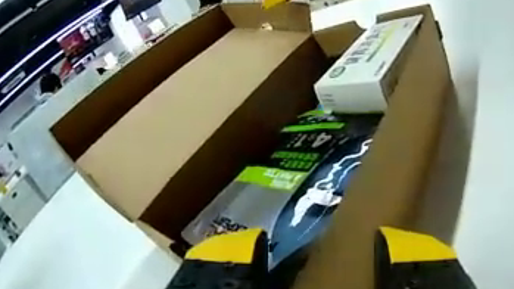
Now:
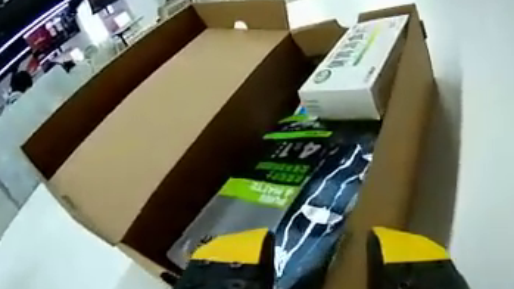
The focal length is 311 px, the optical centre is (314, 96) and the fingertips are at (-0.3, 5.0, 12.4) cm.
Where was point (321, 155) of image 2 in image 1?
[331, 144]
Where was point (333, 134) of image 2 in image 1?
[345, 126]
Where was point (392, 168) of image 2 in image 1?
[396, 156]
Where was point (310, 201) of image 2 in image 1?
[317, 185]
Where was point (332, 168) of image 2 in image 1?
[340, 156]
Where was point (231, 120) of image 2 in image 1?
[251, 114]
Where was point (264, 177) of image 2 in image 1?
[277, 165]
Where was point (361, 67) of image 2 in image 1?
[373, 62]
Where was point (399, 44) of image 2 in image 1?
[411, 42]
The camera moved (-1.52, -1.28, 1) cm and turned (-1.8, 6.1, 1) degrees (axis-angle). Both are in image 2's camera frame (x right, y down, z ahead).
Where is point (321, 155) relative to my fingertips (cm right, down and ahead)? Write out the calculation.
Same point in image 1: (331, 144)
Lens distortion: small
With the camera's turn undone = (331, 144) rotated by (1.8, -6.1, -1) degrees = (299, 134)
Disparity in x = 299 − 321 = -22 px
Pixels from centre = 299 − 314 = -15 px
Depth = (focal length × move right − pixels from centre × move ahead) / disparity = (311 × (-1.52) − (-15) × 1) / (-22) = (-472.72 − (-15)) / (-22) = -457.72 / (-22) = 20.8 cm
Right of the camera = (x − centre x) × depth / focal length = (321 − 314) × 20.8 / 311 = 0.5 cm
Down from the camera = (y − centre y) × depth / focal length = (155 − 96) × 20.8 / 311 = 3.9 cm
Offset = (right, down, depth) − fingertips = (0.5, 3.9, 20.8) − (-0.3, 5.0, 12.4) = (0.8, -1.1, 8.4) cm
Between the fingers? no
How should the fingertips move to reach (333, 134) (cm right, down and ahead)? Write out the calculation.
Same point in image 1: (345, 126)
Lens distortion: small
With the camera's turn undone = (345, 126) rotated by (1.8, -6.1, -1) degrees = (312, 116)
Disparity in x = 312 − 333 = -21 px
Pixels from centre = 312 − 314 = -2 px
Depth = (focal length × move right − pixels from centre × move ahead) / disparity = (311 × (-1.52) − (-2) × 1) / (-21) = (-472.72 − (-2)) / (-21) = -470.72 / (-21) = 22.4 cm
Right of the camera = (x − centre x) × depth / focal length = (333 − 314) × 22.4 / 311 = 1.4 cm
Down from the camera = (y − centre y) × depth / focal length = (134 − 96) × 22.4 / 311 = 2.7 cm
Offset = (right, down, depth) − fingertips = (1.4, 2.7, 22.4) − (-0.3, 5.0, 12.4) = (1.7, -2.3, 10.0) cm
Between the fingers? no
